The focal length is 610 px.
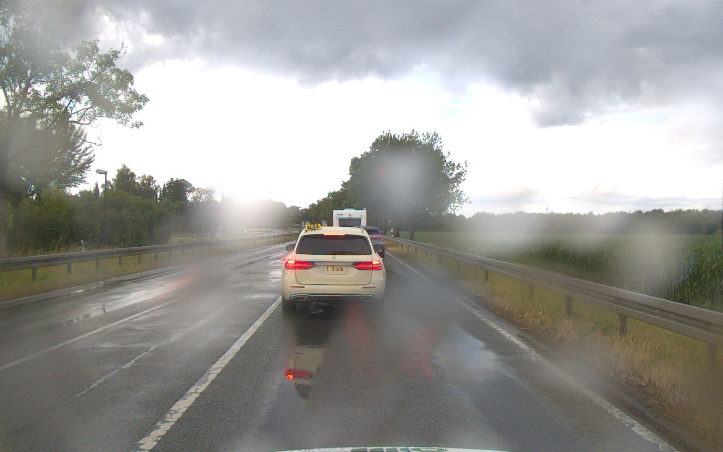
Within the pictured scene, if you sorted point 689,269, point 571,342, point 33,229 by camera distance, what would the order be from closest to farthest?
point 571,342 < point 689,269 < point 33,229

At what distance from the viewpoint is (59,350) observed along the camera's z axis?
773 cm

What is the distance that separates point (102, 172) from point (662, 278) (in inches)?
1114

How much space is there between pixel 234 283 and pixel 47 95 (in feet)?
45.8

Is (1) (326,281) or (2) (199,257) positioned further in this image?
(2) (199,257)

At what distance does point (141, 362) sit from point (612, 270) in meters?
23.1

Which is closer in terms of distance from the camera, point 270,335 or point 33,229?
point 270,335

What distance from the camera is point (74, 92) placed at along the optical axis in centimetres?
2265

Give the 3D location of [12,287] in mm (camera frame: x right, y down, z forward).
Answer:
(-8799, 1547, 15062)

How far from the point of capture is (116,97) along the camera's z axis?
24.1 metres

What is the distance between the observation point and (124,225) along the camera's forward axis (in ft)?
181

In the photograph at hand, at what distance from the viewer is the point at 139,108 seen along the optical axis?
90.0 feet

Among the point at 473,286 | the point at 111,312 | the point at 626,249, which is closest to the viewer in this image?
the point at 111,312

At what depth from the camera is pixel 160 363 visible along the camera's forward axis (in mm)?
6838

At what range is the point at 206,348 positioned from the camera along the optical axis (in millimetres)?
7519

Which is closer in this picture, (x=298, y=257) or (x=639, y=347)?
(x=639, y=347)

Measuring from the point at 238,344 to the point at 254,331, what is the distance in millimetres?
946

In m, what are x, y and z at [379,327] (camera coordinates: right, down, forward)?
(0.19, 1.60, 9.69)

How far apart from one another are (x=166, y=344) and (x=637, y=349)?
569 cm

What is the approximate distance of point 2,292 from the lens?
1366cm

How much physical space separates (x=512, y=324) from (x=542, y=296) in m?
2.90

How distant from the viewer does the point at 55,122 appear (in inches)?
885

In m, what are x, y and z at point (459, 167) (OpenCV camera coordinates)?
(9.30, -5.29, 61.10)
